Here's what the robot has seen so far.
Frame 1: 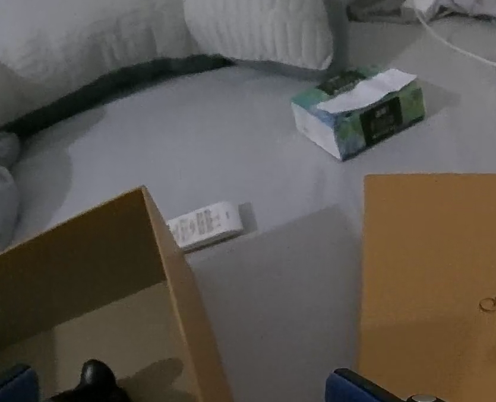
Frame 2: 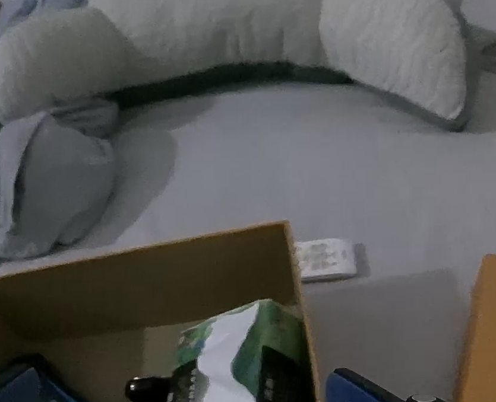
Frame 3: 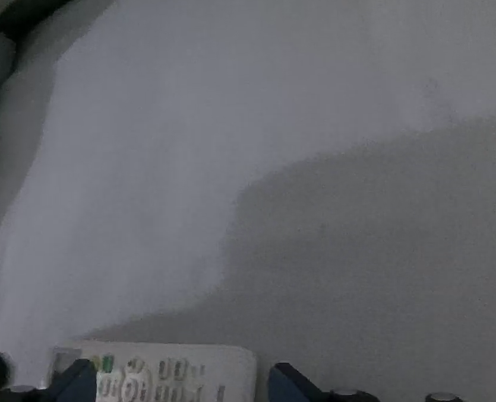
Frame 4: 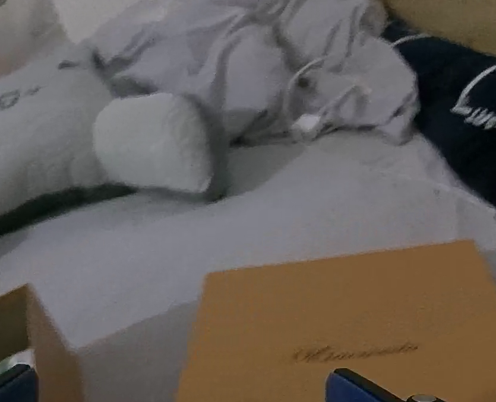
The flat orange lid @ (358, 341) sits 13.9 in from the camera.
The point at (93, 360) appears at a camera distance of 18.4 in.
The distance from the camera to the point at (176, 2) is 46.2 in.
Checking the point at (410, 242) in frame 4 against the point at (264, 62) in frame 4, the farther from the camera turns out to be the point at (264, 62) in frame 4.
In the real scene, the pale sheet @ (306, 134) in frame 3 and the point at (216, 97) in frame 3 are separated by 2.8 in, point to point.
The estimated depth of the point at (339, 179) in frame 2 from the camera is 21.7 in.
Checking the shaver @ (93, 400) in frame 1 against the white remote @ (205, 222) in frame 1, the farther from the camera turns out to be the white remote.
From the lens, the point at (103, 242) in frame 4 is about 28.2 in away.
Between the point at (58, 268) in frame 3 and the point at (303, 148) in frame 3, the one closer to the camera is the point at (303, 148) in frame 3.
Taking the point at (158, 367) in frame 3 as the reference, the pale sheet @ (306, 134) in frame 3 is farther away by 1.5 in.
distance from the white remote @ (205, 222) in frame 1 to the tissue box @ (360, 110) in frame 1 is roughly 8.2 in
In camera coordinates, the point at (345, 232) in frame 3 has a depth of 7.5 in.
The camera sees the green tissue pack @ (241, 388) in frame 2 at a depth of 10.8 in.
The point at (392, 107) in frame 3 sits 8.2 in from the camera.
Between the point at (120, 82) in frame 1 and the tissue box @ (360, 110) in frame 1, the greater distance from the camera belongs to the point at (120, 82) in frame 1.
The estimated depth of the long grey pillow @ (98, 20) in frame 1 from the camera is 25.5 in.
